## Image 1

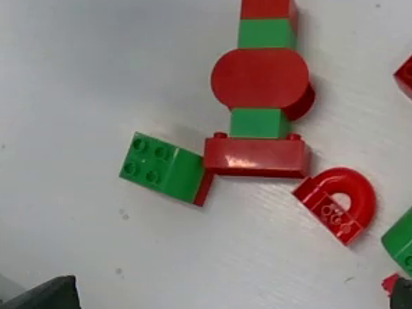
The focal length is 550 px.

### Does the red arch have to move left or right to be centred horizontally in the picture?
Left.

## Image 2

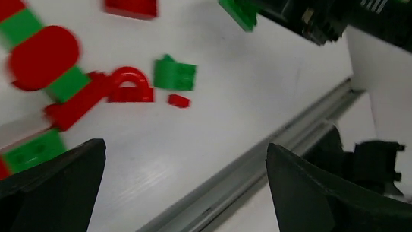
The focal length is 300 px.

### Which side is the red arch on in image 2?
Left.

